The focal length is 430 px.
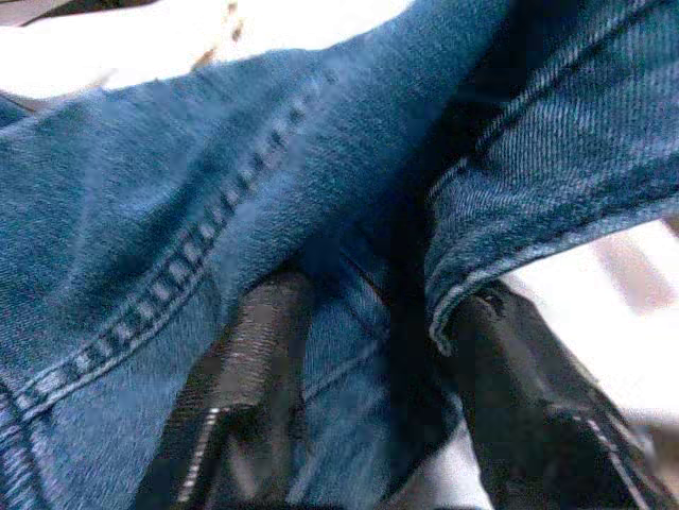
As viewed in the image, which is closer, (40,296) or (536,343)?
(536,343)

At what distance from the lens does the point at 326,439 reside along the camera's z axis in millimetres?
108

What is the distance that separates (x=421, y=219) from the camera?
0.349ft

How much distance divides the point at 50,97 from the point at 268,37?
11.7 centimetres

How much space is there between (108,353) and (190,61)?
0.519 ft

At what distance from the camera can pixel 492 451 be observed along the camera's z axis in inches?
2.76

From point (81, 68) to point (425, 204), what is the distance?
20.3cm

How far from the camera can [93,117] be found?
0.340 feet

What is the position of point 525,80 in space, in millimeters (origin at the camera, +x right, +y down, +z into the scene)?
(34, -33, 78)

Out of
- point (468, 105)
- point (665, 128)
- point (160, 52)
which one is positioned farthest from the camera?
point (160, 52)

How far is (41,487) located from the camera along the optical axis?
101 millimetres

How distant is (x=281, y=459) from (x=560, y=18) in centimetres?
8.5

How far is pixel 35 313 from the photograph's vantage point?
4.31 inches

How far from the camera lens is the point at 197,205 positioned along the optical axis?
10.8 centimetres

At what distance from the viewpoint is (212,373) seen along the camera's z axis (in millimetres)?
63

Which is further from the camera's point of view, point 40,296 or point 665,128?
point 40,296

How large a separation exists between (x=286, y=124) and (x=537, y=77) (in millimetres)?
52

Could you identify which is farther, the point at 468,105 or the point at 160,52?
the point at 160,52

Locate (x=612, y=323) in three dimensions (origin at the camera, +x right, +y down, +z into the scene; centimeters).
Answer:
(7.3, 1.7, 11.5)

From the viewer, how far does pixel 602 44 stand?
0.07 m

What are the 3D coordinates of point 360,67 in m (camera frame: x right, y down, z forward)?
(0.003, -0.036, 0.079)

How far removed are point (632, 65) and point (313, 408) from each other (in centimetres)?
9.6

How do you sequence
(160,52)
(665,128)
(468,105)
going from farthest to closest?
(160,52) → (468,105) → (665,128)
